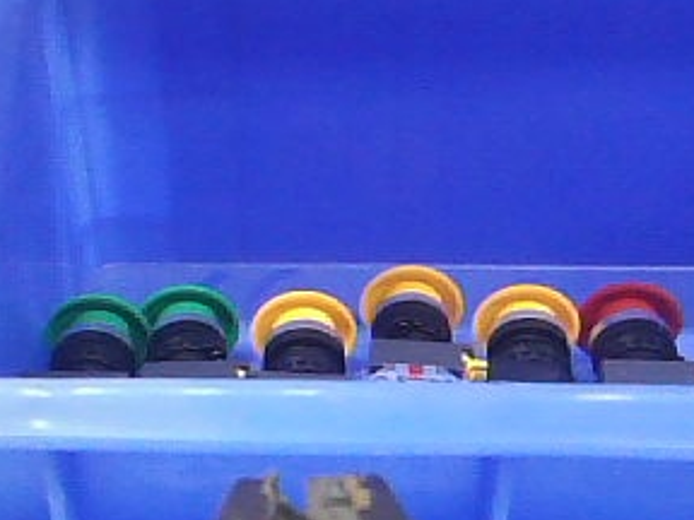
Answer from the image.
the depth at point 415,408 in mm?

About 167 mm

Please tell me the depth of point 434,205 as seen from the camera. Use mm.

About 493 mm

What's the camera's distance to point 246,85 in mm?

About 465 mm

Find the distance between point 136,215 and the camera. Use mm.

About 493 mm

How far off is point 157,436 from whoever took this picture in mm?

About 161 mm

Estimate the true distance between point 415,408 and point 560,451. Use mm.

About 21 mm

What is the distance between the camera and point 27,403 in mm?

About 164 mm

